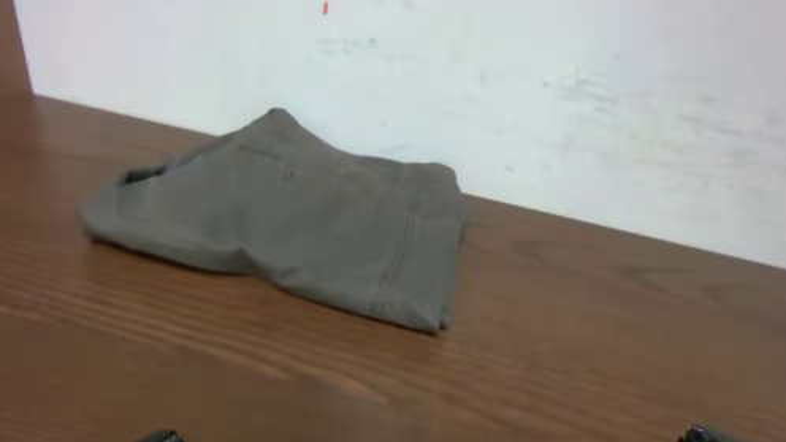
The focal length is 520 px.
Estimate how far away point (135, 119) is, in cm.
60.0
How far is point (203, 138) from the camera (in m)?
0.59
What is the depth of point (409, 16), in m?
0.50
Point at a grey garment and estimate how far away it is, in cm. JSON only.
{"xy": [276, 208], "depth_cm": 41.1}
